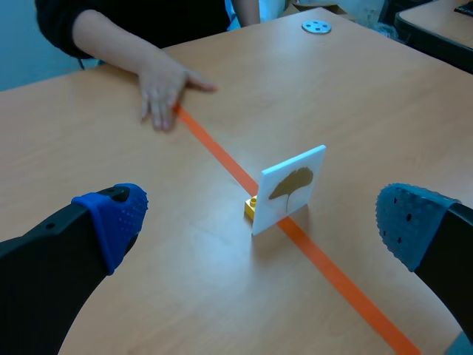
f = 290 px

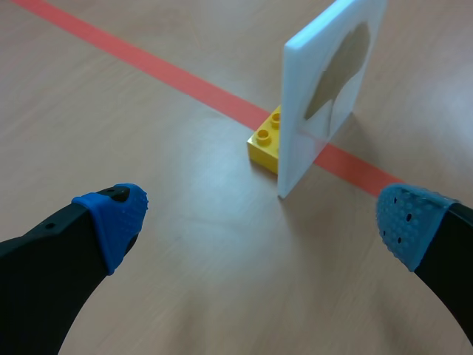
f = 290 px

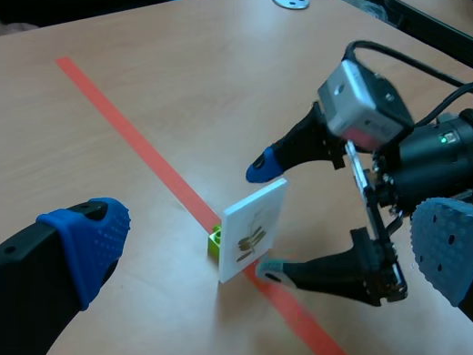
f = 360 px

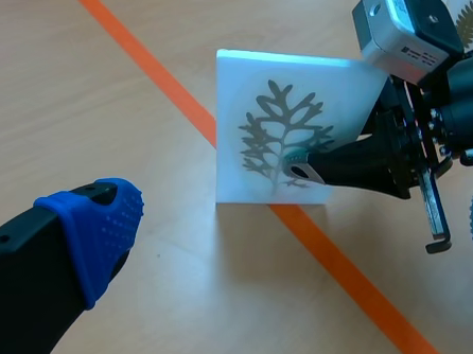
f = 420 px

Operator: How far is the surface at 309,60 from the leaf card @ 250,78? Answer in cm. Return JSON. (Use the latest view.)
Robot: {"answer_cm": 3.3}
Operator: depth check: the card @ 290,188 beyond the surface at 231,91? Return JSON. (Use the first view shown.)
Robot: {"answer": false}
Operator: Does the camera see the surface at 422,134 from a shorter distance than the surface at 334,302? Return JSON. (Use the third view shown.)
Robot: {"answer": true}
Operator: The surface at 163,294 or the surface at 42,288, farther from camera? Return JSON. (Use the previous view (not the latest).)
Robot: {"answer": "surface at 163,294"}
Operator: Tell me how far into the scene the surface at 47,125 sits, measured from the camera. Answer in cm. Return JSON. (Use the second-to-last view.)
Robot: {"answer_cm": 41.6}
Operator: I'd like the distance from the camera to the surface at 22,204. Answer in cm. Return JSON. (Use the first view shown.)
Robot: {"answer_cm": 35.9}
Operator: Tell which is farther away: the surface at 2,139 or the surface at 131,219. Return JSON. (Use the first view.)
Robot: {"answer": "surface at 2,139"}
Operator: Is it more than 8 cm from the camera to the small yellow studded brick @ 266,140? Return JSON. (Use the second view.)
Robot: {"answer": true}
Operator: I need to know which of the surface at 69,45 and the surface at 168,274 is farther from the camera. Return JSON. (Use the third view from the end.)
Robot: {"answer": "surface at 69,45"}
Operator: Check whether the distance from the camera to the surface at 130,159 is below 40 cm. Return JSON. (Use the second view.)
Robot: {"answer": true}
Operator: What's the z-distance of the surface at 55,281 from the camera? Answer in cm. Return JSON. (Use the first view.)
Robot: {"answer_cm": 7.3}
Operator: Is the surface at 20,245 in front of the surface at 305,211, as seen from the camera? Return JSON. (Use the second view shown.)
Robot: {"answer": true}
